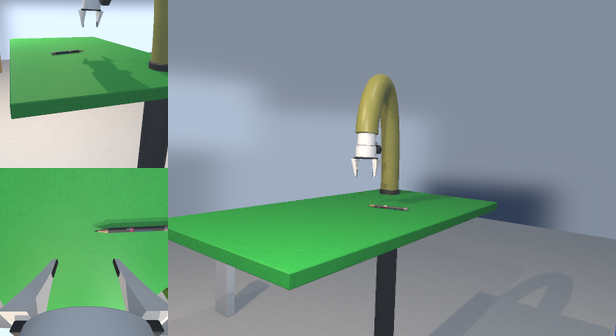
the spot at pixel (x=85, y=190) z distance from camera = 16.0 cm.
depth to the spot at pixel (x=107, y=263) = 26.3 cm.
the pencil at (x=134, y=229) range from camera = 19.2 cm.
